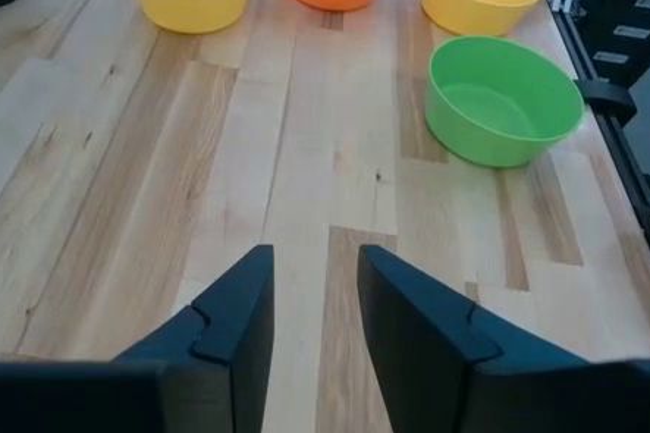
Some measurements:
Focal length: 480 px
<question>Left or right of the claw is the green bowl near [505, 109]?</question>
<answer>Right</answer>
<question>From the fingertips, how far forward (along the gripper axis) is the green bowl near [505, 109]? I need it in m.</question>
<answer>~0.310 m</answer>
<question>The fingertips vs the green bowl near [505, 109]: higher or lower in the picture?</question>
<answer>Lower</answer>
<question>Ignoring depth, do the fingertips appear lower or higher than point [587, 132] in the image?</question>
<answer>Lower</answer>
